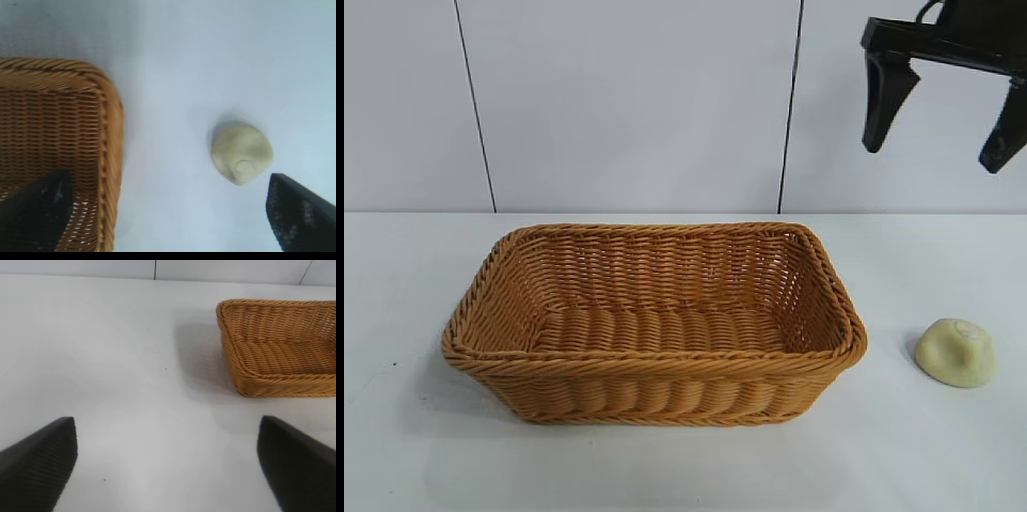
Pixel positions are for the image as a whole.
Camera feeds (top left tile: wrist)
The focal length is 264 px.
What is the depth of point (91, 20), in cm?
29.6
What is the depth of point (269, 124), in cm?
29.3
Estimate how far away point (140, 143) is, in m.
0.32
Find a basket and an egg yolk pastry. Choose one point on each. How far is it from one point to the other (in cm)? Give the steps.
Basket: pixel (108, 130), depth ~ 21.8 cm
Egg yolk pastry: pixel (242, 152), depth ~ 25.7 cm
Offset across the image ~ 12.2 cm
Depth offset = 25.7 - 21.8 = 3.9 cm
Straight-line distance = sqrt(offset across the image**2 + depth offset**2) = sqrt(12.2**2 + 3.9**2) = 12.8 cm
